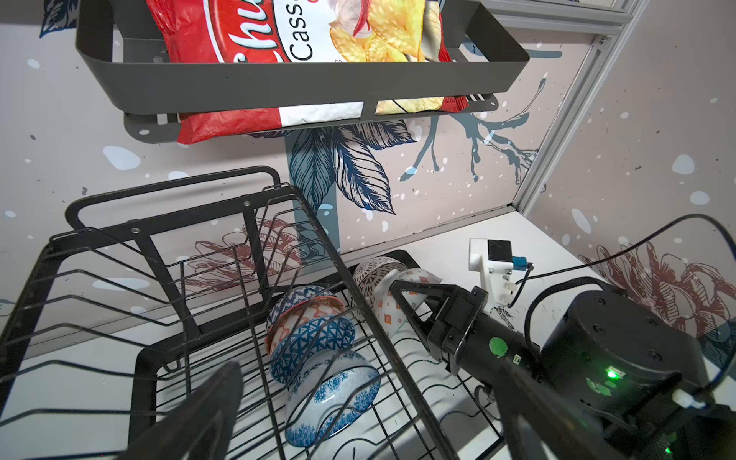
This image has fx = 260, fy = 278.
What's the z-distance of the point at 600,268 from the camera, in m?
0.638 m

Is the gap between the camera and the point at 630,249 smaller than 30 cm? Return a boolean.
false

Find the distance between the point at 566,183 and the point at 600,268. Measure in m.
0.210 m

